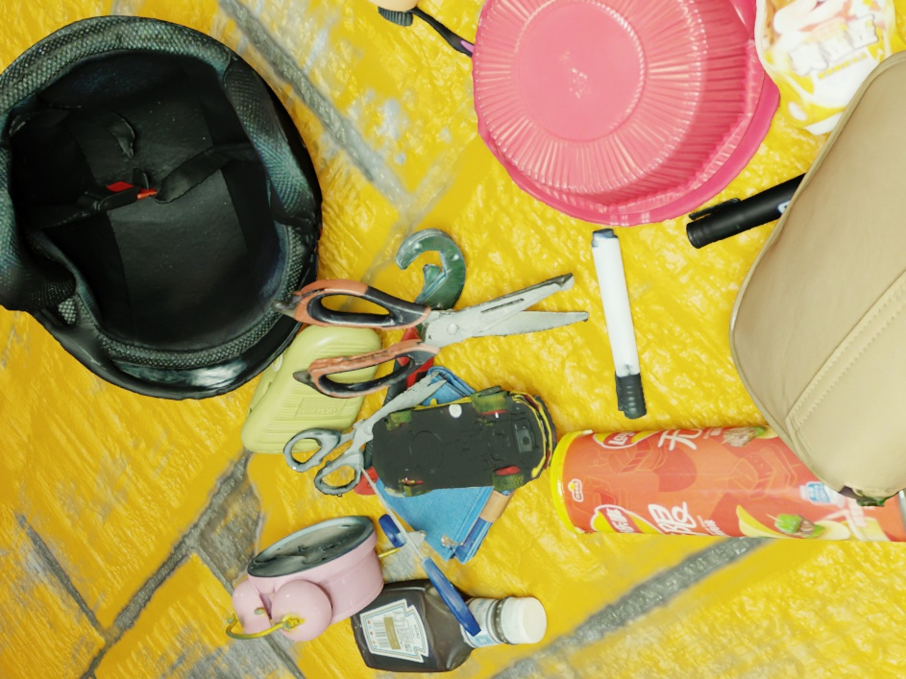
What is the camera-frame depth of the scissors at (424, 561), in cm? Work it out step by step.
Opposite edges: (361, 471), (480, 632)
Actual size across the line of sight ~ 15.9 cm
Size in pixels = sqrt((480 - 361)**2 + (632 - 471)**2) = 200 px
Focal length ~ 880 px
Depth = focal length * actual size / size in pixels = 880 * 15.9 / 200 = 70.0 cm
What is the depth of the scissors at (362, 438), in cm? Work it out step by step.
Opposite edges: (284, 455), (446, 382)
Actual size across the line of sight ~ 14.2 cm
Size in pixels = sqrt((446 - 284)**2 + (455 - 382)**2) = 178 px
Depth = focal length * actual size / size in pixels = 880 * 14.2 / 178 = 70.2 cm
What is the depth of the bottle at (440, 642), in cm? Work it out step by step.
Opposite edges: (352, 625), (546, 625)
Actual size across the line of sight ~ 16.9 cm
Size in pixels = 546 - 352 = 194 px
Depth = focal length * actual size / size in pixels = 880 * 16.9 / 194 = 76.7 cm
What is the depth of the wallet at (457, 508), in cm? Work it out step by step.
Opposite edges: (473, 389), (410, 527)
Actual size across the line of sight ~ 12.1 cm
Size in pixels = sqrt((473 - 410)**2 + (527 - 389)**2) = 152 px
Depth = focal length * actual size / size in pixels = 880 * 12.1 / 152 = 70.1 cm
